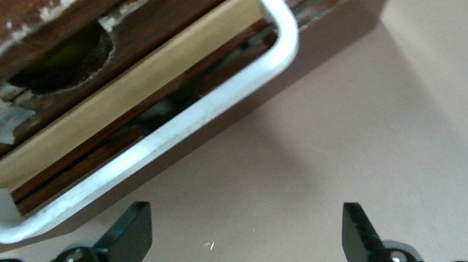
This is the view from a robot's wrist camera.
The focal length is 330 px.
**Question:** Would the gripper have to move left or right to meet the handle @ <13, 229>?
[A] right
[B] left
**Answer:** B

**Question:** From this vantage point, how far off is the handle @ <13, 229>?
[A] 8 centimetres
[B] 14 centimetres
**Answer:** B

